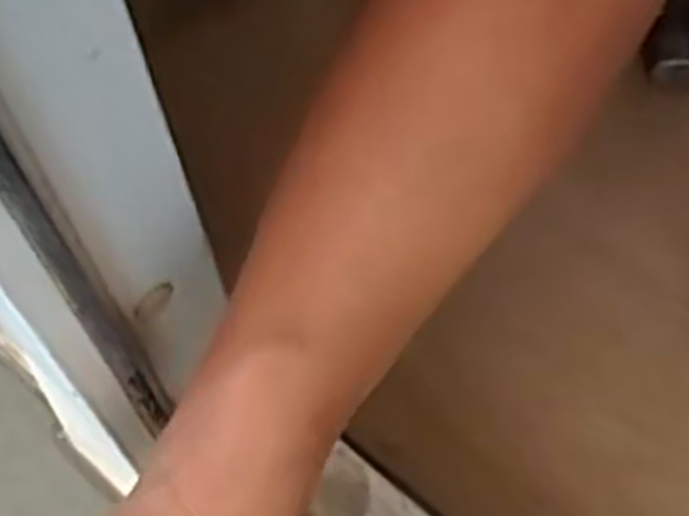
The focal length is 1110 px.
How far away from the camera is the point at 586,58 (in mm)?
344

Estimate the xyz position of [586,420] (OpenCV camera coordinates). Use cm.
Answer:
(12.3, 8.1, 56.5)

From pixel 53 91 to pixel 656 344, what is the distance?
387 millimetres

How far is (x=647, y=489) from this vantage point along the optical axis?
546 mm

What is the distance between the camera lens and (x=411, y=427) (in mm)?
561

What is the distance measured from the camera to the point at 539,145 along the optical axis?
13.90 inches

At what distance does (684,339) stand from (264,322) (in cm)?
31.7

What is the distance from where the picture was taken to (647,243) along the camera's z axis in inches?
25.03

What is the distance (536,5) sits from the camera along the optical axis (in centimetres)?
31.9

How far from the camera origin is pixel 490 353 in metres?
0.579

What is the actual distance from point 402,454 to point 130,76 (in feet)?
0.957

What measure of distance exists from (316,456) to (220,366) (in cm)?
4.1

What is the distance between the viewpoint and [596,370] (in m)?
0.579

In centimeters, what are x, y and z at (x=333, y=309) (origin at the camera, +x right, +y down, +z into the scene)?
(-0.3, 1.5, 34.4)

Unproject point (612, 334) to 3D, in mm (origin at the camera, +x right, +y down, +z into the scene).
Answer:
(143, 40, 590)

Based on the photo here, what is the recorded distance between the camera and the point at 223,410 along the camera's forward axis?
0.352 m

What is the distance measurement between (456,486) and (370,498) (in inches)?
2.73
